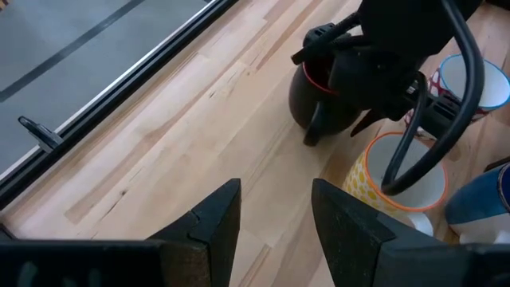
the yellow-rimmed patterned mug located at (422, 198) ahead of fingertips along the gripper's pointing direction ... 140 mm
the blue mug located at (476, 210) ahead of fingertips along the gripper's pointing direction ... 144 mm
the red-and-white patterned mug located at (447, 80) ahead of fingertips along the gripper's pointing direction ... 253 mm
